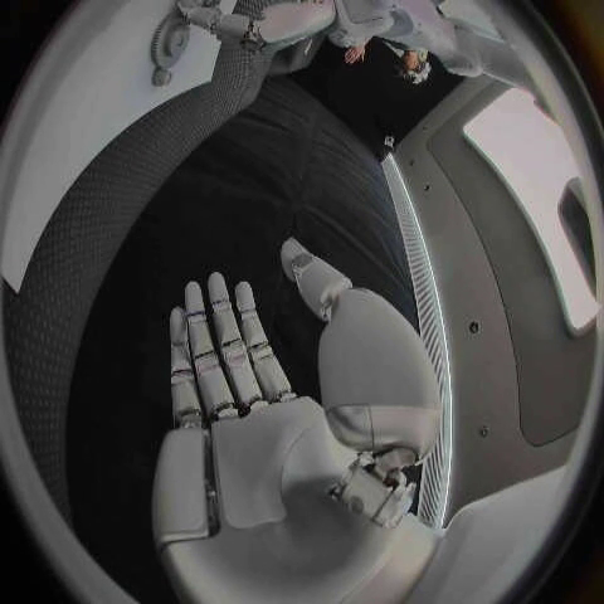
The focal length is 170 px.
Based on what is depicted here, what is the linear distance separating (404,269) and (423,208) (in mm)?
735

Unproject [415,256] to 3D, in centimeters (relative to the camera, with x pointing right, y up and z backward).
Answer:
(129.4, 38.8, -155.5)

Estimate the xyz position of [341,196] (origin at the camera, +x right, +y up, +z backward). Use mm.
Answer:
(340, 638, -1181)

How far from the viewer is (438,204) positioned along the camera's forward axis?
1.349 m

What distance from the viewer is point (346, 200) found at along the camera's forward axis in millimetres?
1218

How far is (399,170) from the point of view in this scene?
207.0cm

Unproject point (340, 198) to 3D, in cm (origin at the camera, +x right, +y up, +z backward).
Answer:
(32.5, 61.9, -116.4)

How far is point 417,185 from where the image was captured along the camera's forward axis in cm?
169.1

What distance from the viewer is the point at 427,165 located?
1.527 metres

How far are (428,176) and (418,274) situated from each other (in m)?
1.088

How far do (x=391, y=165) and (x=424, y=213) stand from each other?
1.186 m

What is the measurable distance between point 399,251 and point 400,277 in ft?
1.062

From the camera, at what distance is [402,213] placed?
1.876 metres

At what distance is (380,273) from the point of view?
1238 mm

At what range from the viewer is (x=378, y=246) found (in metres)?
1.338

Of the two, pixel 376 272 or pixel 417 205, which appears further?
pixel 417 205

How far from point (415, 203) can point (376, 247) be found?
3.614 ft

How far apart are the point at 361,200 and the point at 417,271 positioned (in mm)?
831

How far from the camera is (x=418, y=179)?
1677 millimetres
